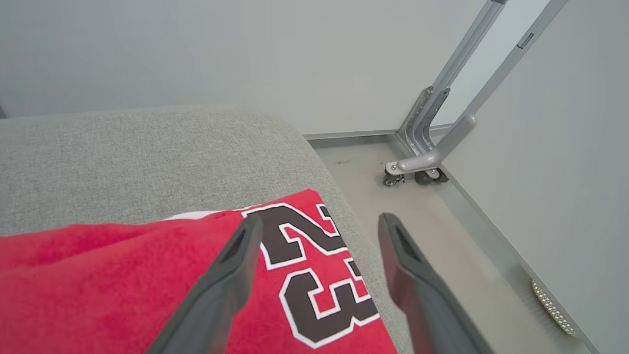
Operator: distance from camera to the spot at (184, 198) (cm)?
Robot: 23.6 cm
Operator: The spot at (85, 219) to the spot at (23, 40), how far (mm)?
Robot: 360 mm
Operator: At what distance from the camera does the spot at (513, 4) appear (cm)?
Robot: 57.8 cm
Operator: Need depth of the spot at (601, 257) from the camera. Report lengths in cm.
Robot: 48.1 cm
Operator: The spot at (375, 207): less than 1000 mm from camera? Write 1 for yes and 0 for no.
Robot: 1
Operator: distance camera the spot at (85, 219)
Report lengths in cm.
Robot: 20.2 cm
